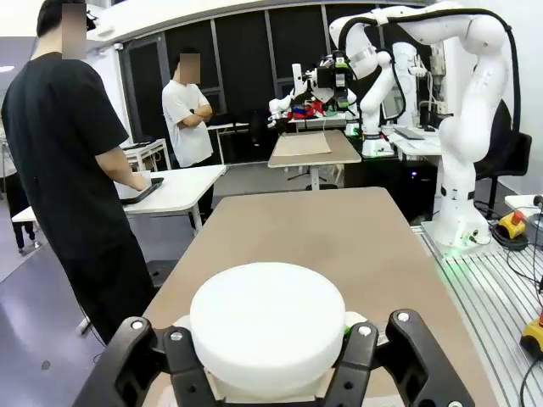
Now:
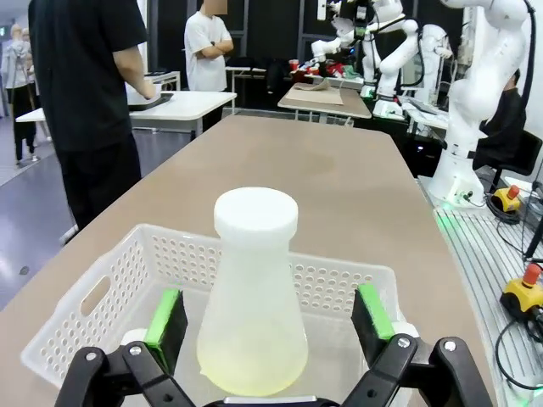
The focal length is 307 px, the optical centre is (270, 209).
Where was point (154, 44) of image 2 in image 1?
[135, 113]
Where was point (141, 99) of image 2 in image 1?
[132, 192]
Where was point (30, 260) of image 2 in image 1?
[51, 353]
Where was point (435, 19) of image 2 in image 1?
[402, 37]
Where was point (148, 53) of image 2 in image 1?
[131, 124]
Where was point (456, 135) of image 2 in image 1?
[452, 178]
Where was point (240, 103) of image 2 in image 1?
[229, 160]
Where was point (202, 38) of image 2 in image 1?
[181, 108]
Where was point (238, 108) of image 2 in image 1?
[228, 164]
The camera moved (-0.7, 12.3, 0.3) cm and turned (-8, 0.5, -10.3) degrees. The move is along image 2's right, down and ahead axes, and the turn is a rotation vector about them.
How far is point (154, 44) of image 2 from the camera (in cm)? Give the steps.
Match in image 1: (135, 113)
Lens distortion: too large to triangulate
Estimated depth ~ 465.4 cm
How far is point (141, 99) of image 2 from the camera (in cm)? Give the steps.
Match in image 1: (132, 192)
Lens distortion: too large to triangulate
Estimated depth ~ 124.7 cm
